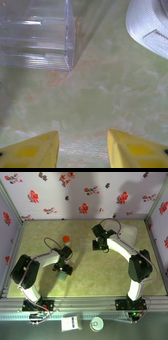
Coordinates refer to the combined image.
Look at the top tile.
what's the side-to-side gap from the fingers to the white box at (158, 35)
Probably 7.0 centimetres right.
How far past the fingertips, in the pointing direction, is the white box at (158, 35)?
6.5 centimetres in the pointing direction.
